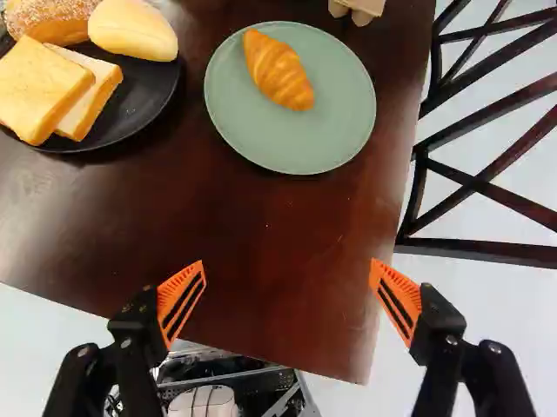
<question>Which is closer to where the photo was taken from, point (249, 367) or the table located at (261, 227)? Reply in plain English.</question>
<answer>Out of point (249, 367) and the table located at (261, 227), closest to the camera is the table located at (261, 227).</answer>
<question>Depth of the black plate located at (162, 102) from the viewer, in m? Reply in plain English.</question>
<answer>The black plate located at (162, 102) appears at a camera distance of 0.280 m.</answer>
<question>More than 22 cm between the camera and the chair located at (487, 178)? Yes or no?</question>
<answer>yes</answer>
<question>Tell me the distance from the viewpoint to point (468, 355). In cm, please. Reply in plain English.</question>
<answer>From the lens, point (468, 355) is about 9.9 cm away.</answer>
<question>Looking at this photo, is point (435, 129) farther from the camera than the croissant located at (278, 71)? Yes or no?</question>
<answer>yes</answer>
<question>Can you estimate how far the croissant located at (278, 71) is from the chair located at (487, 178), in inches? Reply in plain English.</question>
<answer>From the chair located at (487, 178) to the croissant located at (278, 71) it is 19.6 in.</answer>
